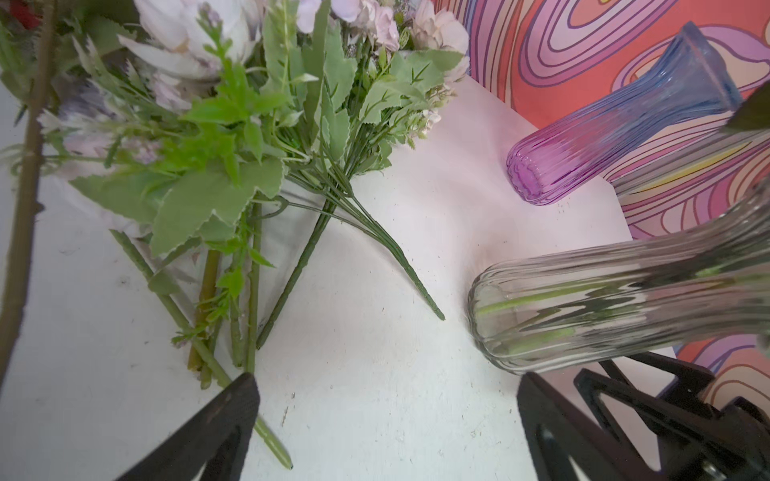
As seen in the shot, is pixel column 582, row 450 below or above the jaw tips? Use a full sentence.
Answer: In the shot, pixel column 582, row 450 is below the jaw tips.
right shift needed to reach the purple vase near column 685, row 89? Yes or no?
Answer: yes
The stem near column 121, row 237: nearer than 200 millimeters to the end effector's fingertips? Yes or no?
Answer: yes
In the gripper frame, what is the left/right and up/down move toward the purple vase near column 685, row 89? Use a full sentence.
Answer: To line the gripper up with the purple vase near column 685, row 89 in its own frame, it should move 30.6 centimeters to the right and 9.1 centimeters up.
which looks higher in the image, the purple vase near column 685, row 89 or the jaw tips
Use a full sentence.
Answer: In the image, the purple vase near column 685, row 89 appears higher than the jaw tips.
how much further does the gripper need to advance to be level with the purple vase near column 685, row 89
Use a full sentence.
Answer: The fingertips would draw even with the purple vase near column 685, row 89 after a forward move of 24.1 centimeters.
